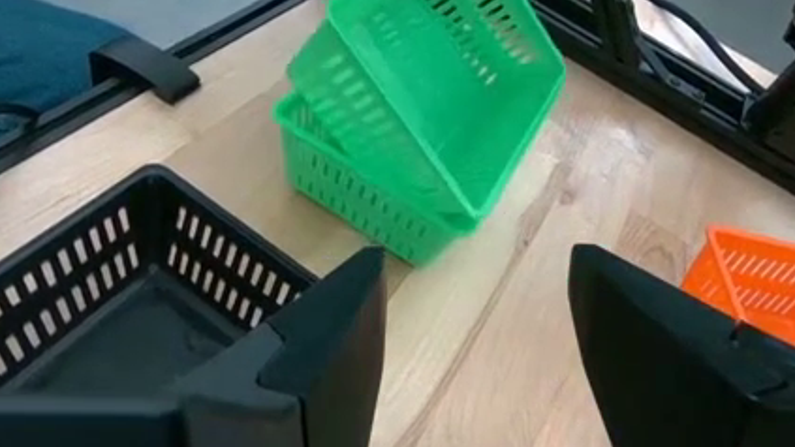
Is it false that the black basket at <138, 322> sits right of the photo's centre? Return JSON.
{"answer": "yes"}
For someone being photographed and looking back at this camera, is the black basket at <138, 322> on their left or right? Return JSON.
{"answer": "right"}
